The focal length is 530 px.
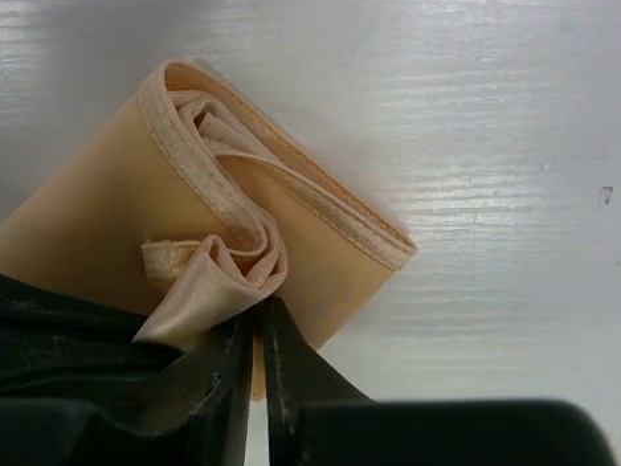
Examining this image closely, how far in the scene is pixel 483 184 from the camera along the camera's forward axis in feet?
0.470

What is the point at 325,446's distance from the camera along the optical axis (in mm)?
32

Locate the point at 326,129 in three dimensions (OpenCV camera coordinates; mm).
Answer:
(4, -27, 138)

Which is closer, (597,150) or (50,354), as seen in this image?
(50,354)

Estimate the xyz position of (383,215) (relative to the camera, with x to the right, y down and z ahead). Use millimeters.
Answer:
(20, -5, 147)

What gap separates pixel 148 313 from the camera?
0.132 m

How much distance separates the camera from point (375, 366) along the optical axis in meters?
0.166

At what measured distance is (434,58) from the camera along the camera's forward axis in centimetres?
13.1

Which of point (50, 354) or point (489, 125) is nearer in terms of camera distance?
point (50, 354)

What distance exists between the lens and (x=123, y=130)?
4.70 inches

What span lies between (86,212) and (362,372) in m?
0.097

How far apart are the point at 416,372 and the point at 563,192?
0.069m

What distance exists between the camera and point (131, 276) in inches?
5.12

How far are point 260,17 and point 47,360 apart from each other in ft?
0.300

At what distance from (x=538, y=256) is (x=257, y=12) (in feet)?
0.330

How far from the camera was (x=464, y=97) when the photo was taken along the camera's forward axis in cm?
13.5

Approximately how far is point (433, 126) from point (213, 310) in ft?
0.239

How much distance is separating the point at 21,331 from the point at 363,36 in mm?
101

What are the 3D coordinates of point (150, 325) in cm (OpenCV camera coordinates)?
(-3.7, 2.1, 11.8)

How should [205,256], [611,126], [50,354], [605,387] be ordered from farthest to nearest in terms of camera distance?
1. [605,387]
2. [611,126]
3. [205,256]
4. [50,354]

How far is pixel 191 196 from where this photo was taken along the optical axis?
0.398 ft

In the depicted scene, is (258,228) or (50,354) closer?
(50,354)

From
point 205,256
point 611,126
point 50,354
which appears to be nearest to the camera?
point 50,354
